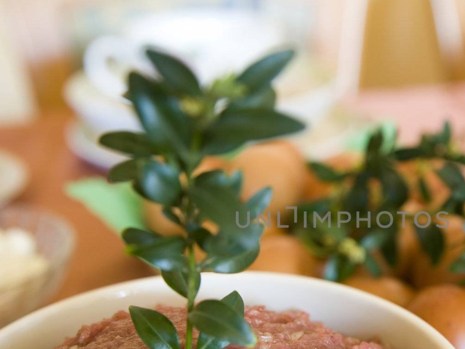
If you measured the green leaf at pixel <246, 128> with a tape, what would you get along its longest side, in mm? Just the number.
25

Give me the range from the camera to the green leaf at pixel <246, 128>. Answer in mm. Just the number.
236

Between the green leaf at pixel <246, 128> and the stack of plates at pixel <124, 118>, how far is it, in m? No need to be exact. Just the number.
0.25

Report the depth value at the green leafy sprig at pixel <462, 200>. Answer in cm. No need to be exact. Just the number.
34

